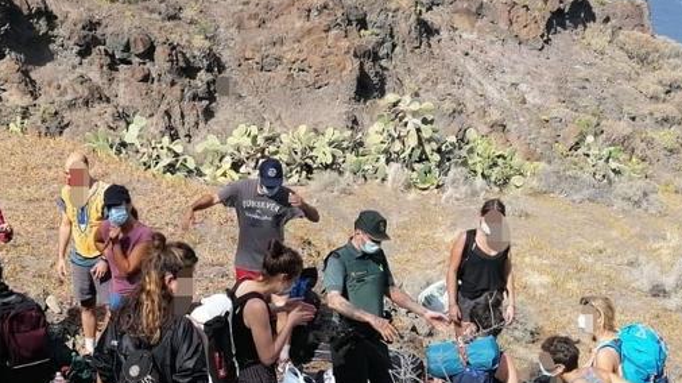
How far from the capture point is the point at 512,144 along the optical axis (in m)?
23.5

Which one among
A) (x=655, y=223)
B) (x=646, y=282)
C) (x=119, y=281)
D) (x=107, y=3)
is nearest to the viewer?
(x=119, y=281)

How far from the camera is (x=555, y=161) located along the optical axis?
23.4m

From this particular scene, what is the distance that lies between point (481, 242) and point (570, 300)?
6305mm

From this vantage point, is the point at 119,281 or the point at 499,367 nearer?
the point at 499,367

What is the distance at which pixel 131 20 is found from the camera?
22.1 m

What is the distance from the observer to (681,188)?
23303 mm

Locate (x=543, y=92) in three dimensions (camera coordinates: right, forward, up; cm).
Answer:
(514, 2614, 253)

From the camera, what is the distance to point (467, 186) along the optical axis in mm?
17850

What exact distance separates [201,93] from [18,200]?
9376 millimetres

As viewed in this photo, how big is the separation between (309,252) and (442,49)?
582 inches

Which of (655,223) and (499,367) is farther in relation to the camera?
(655,223)

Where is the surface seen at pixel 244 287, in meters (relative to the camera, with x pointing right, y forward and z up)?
(-0.47, 4.74, -0.47)

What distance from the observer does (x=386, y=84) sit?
24.1 m

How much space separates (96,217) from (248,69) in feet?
54.1

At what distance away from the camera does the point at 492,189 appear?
752 inches

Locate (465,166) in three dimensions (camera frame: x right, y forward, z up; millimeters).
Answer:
(2428, 19918, 483)

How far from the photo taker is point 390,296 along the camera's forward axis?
5.92m

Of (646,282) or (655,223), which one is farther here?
(655,223)

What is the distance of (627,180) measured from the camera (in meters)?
21.9

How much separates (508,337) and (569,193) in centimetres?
1009

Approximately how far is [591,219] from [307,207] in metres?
12.6

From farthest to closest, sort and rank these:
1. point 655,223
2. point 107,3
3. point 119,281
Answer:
point 107,3 → point 655,223 → point 119,281
